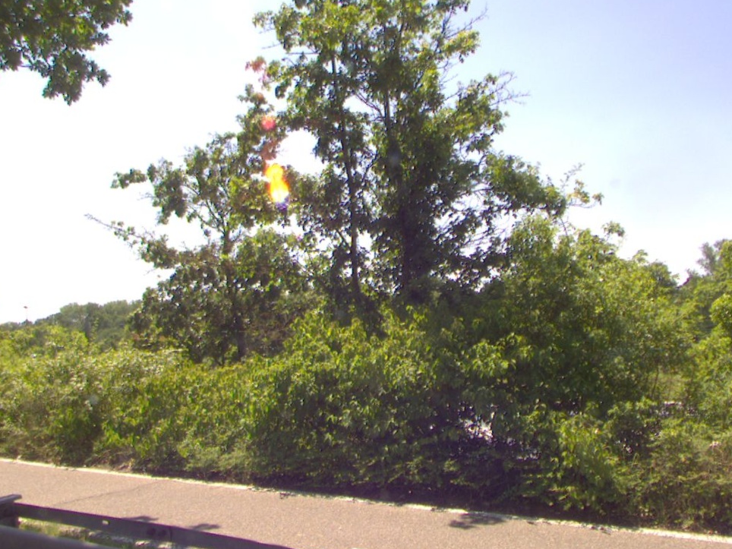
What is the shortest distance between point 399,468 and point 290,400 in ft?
4.88

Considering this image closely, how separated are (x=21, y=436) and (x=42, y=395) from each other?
0.56 m

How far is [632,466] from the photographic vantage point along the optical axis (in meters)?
5.74

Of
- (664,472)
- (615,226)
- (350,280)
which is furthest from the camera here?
(350,280)

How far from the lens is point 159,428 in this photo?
7913 millimetres

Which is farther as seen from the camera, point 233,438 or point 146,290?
point 146,290

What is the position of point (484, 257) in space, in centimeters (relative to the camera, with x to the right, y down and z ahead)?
(147, -19, 953)

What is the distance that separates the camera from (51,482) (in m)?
7.49

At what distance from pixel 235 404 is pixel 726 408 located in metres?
5.06

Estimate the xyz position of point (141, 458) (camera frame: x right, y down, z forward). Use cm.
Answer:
(-254, 199, 815)

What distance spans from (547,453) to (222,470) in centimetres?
328

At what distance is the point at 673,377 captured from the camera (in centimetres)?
665

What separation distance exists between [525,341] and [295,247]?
4529mm

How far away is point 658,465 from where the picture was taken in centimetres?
550

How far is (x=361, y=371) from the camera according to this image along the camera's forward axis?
23.1 feet

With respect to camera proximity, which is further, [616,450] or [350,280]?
[350,280]

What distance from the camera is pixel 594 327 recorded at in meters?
6.76

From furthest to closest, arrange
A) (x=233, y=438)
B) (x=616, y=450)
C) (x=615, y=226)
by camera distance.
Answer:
(x=615, y=226) → (x=233, y=438) → (x=616, y=450)

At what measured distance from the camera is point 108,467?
8.17m

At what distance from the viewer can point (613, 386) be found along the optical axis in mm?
7175

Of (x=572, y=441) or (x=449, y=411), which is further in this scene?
(x=449, y=411)

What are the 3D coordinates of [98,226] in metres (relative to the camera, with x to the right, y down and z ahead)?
(-5.93, -1.02, 16.33)

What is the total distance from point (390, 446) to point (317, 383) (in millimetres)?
919
